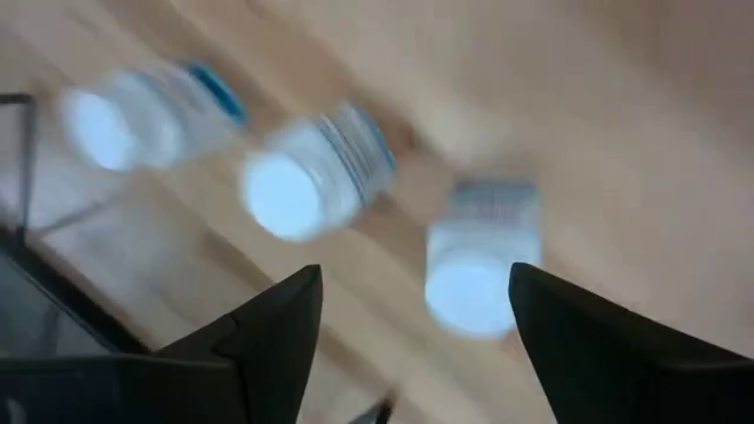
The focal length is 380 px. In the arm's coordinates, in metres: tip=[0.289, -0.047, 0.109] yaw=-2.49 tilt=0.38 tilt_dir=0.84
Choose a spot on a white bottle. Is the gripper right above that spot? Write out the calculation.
White bottle: at (485, 233)
Where the gripper would land: (479, 168)
Gap right in the picture ≈ 0.013 m
Gap up in the picture ≈ -0.008 m
Picture right, in the arm's axes = (cos(yaw), sin(yaw)) = (cos(-2.49), sin(-2.49)) = (-0.795, -0.606)
Picture up, in the arm's axes = (-sin(yaw), cos(yaw)) = (0.606, -0.795)
Move = gap right × picture right + gap up × picture up = 0.013 × (-0.795, -0.606) + (-0.008) × (0.606, -0.795) = (-0.015, -0.002) m
Goal = tip + move = (0.289, -0.047) + (-0.015, -0.002) = (0.274, -0.049) m
Length of the move = √((-0.015)² + (-0.002)²) = 0.015 m
Lined up (within 0.02 m)? 0.015 < 0.02, so yes
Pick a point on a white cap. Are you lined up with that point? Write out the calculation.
White cap: at (467, 280)
Where the gripper would land: (479, 168)
Gap right in the picture ≈ 0.009 m (measured parallel to the ground, though from here the point appears left of the landing spot)
Gap up in the picture ≈ -0.022 m
Picture right, in the arm's axes = (cos(yaw), sin(yaw)) = (cos(-2.49), sin(-2.49)) = (-0.795, -0.606)
Picture up, in the arm's axes = (-sin(yaw), cos(yaw)) = (0.606, -0.795)
Move = gap right × picture right + gap up × picture up = 0.009 × (-0.795, -0.606) + (-0.022) × (0.606, -0.795) = (-0.020, 0.012) m
Goal = tip + move = (0.289, -0.047) + (-0.020, 0.012) = (0.269, -0.035) m
Length of the move = √((-0.020)² + 0.012²) = 0.023 m
Lined up (within 0.02 m)? 0.023 ≥ 0.02, so no
